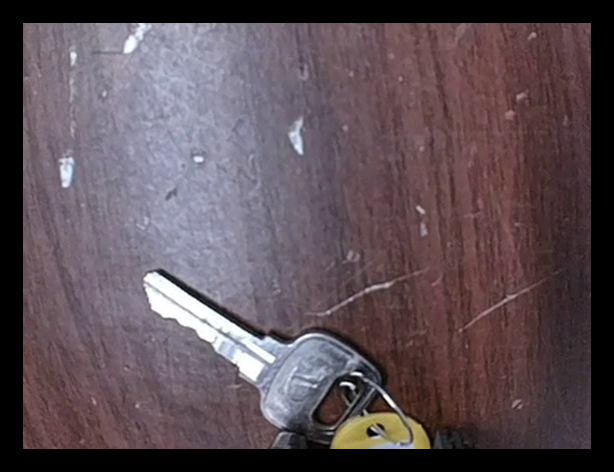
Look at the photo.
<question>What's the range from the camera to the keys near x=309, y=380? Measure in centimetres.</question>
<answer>Close to 9.3 centimeters.</answer>
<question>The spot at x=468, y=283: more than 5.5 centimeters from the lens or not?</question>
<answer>yes</answer>
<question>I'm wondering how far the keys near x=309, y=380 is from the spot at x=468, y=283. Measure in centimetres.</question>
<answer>My estimate is 3.8 centimeters.</answer>
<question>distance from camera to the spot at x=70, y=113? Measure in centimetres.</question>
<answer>Around 9.1 centimeters.</answer>
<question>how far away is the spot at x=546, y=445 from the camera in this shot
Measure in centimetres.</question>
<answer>Estimated at 9.0 centimeters.</answer>
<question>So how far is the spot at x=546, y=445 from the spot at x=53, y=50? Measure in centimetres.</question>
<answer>It comes to 14.5 centimeters.</answer>
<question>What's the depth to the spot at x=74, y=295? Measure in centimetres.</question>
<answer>Estimated at 9.9 centimeters.</answer>
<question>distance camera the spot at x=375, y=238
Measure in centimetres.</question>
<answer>Depth: 8.7 centimeters.</answer>
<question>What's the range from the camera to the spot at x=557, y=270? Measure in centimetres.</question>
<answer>The spot at x=557, y=270 sits about 8.3 centimeters away.</answer>
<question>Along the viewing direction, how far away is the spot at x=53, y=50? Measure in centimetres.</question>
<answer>Estimated at 9.0 centimeters.</answer>
